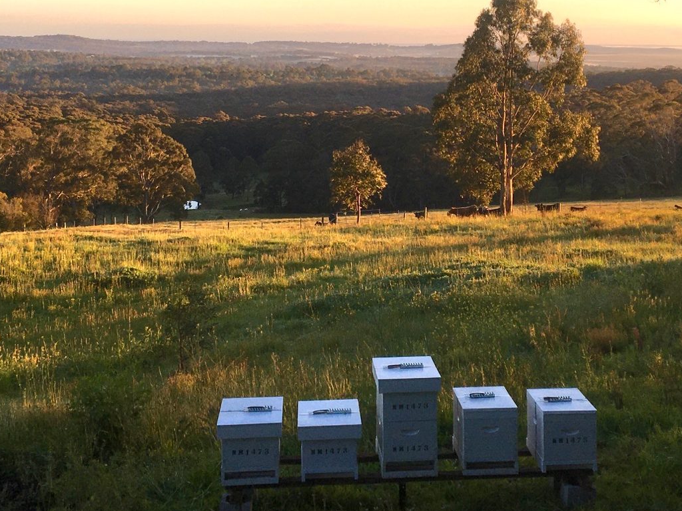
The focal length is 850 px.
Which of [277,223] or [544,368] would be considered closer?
[544,368]

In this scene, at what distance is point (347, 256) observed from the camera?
21202mm

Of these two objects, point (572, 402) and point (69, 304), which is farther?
point (69, 304)

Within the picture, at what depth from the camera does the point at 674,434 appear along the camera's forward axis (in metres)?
6.77

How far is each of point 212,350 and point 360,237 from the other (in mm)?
14635

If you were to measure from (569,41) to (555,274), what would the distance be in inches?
916

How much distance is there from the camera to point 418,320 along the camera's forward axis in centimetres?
1222

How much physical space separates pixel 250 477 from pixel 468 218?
2691 cm

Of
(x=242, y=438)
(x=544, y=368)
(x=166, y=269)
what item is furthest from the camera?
(x=166, y=269)

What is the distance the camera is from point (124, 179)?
219 ft

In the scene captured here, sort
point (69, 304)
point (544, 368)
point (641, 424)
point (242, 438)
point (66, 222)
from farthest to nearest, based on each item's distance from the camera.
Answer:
1. point (66, 222)
2. point (69, 304)
3. point (544, 368)
4. point (641, 424)
5. point (242, 438)

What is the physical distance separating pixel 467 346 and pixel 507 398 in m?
4.42

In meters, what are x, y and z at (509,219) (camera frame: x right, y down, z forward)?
(5.98, -1.26, 29.76)

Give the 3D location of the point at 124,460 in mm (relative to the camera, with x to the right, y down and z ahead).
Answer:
(-1699, 1624, 6953)

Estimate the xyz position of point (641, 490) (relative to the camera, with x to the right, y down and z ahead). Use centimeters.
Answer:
(214, 167, 596)

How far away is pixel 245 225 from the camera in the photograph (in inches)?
1691

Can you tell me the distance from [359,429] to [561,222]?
75.3ft

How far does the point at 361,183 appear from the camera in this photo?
1863 inches

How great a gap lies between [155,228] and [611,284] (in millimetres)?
28690

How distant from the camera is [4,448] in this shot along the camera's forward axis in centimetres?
733

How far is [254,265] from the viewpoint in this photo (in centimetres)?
2055

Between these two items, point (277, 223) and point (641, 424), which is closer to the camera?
point (641, 424)

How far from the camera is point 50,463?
6.59 m
